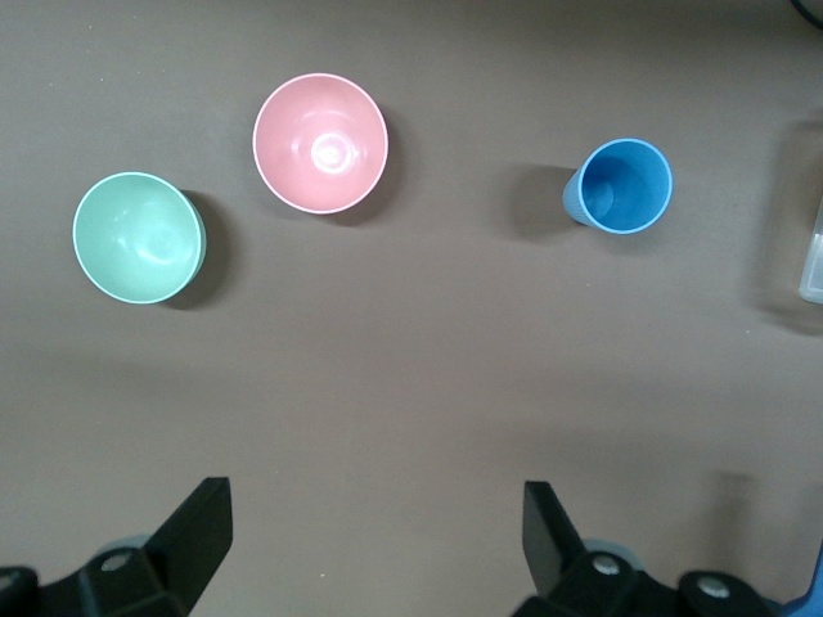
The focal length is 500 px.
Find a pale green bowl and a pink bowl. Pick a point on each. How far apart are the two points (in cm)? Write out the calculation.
Pale green bowl: pixel (138, 230), depth: about 53.8 cm
Pink bowl: pixel (322, 138), depth: about 52.4 cm
Gap across the image: about 22.4 cm
Depth gap = 53.8 - 52.4 = 1.4 cm
Distance = sqrt(gap across the image^2 + depth gap^2) = sqrt(22.4^2 + 1.4^2) = 22.4 cm
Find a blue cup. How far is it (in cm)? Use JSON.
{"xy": [619, 193], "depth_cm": 51.7}
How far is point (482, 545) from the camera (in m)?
0.586
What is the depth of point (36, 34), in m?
0.531
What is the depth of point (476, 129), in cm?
52.6
